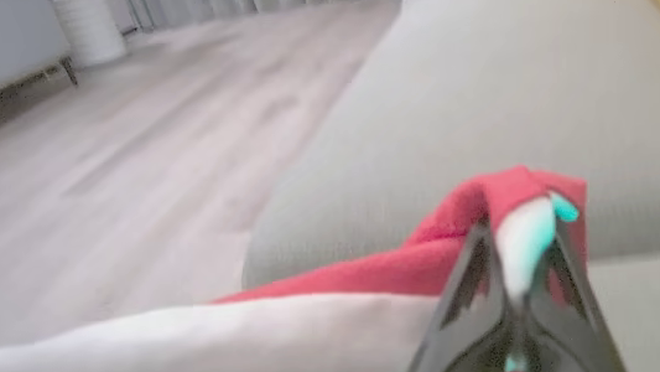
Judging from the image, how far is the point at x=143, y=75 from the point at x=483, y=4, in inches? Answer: 84.8
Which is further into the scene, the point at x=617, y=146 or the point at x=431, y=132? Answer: point at x=431, y=132
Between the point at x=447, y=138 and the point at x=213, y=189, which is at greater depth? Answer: point at x=213, y=189
